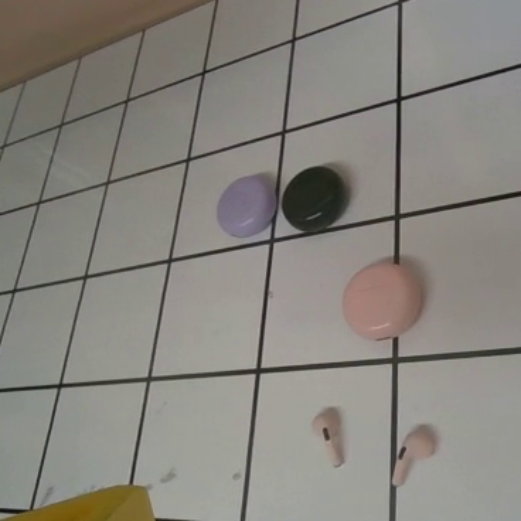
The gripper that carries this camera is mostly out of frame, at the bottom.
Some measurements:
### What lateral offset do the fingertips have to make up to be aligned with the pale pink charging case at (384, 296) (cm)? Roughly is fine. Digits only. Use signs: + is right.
2

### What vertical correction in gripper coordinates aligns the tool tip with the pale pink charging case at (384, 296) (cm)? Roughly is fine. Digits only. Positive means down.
7

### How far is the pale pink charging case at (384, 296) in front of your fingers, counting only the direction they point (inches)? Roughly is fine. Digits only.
9

